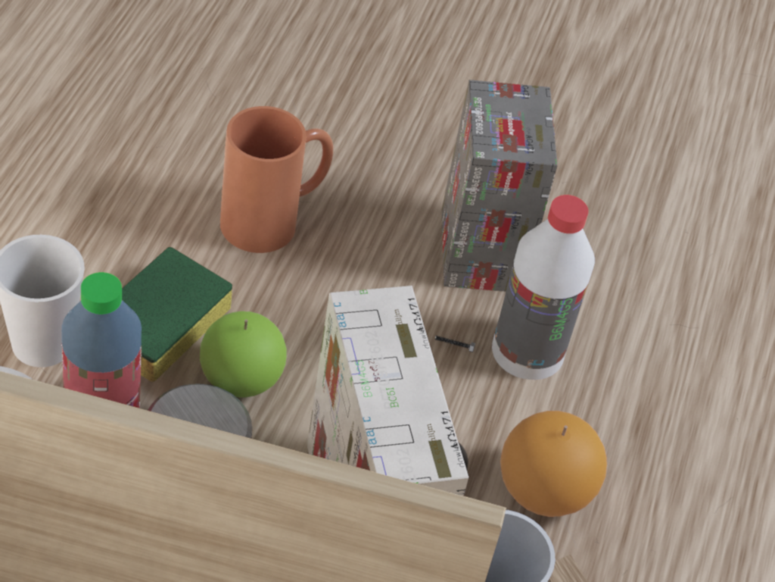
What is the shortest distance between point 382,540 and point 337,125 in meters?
0.75

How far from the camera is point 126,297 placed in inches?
55.16

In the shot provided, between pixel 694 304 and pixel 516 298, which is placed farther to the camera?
pixel 694 304

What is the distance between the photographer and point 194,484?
0.93 m

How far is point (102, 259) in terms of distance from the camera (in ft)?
4.81

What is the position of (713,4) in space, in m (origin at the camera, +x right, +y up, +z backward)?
(0.348, 0.305, -1.807)

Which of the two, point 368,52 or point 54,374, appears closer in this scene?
point 54,374

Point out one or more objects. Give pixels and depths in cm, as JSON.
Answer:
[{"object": "box", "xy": [496, 181], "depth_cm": 139.4}, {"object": "mug", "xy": [266, 183], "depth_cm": 142.8}]

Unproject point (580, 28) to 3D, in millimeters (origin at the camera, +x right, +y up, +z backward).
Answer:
(200, 272, -1753)

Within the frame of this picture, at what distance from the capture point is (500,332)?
142.4 cm

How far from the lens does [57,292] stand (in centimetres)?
138.5

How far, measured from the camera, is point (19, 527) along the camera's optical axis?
3.308 ft

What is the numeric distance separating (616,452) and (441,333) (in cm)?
18.3

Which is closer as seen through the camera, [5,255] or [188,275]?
[5,255]

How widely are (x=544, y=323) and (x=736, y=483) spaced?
206 millimetres

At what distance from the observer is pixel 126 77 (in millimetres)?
1621

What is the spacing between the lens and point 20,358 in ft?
4.53

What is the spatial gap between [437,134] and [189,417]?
1.436 ft
